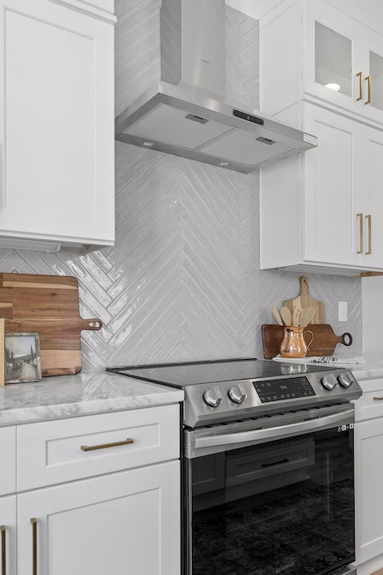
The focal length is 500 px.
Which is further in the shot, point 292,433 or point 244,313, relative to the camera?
point 244,313

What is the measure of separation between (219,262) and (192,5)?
113 cm

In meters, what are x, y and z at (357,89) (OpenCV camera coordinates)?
(0.87, -1.03, 2.59)

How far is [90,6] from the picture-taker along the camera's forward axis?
5.81 ft

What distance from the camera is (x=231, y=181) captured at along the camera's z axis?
257 cm

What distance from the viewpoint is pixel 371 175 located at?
267 centimetres

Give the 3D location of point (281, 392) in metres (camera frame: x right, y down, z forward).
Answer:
(0.31, 0.37, 1.69)

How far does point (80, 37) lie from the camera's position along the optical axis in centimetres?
175

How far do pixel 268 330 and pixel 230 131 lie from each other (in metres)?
1.03

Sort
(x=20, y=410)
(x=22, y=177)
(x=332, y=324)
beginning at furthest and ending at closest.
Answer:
(x=332, y=324) > (x=22, y=177) > (x=20, y=410)

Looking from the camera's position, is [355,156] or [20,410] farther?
[355,156]

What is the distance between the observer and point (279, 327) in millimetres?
2615

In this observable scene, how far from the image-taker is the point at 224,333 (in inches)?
97.0

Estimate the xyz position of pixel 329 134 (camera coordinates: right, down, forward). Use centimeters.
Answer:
(69, -76, 248)

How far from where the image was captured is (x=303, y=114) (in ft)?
7.82

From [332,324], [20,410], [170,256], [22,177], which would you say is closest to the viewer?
[20,410]

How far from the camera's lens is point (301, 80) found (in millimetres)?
2391

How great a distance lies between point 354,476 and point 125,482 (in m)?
1.05

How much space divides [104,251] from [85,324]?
32 cm

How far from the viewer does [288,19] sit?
2479 mm

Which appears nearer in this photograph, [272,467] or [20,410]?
[20,410]

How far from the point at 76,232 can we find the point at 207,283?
868mm

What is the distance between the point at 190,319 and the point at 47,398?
106 cm
